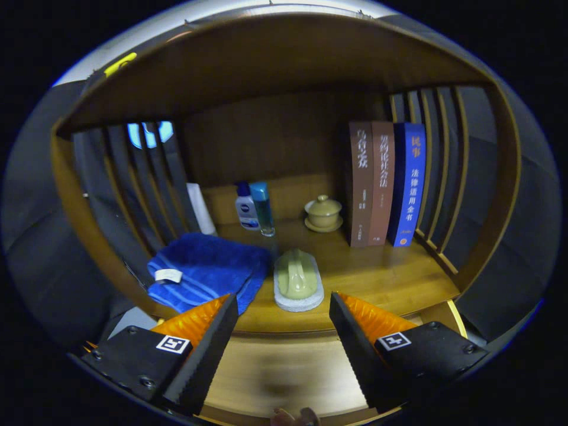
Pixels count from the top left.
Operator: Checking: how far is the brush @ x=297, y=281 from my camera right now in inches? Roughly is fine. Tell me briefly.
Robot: Looks like 10 inches.
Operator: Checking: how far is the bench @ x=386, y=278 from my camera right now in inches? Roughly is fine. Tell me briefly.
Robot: Looks like 11 inches.
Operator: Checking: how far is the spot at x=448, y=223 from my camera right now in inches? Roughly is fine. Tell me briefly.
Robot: Looks like 9 inches.
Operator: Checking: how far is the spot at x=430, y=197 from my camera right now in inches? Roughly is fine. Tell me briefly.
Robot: Looks like 12 inches.
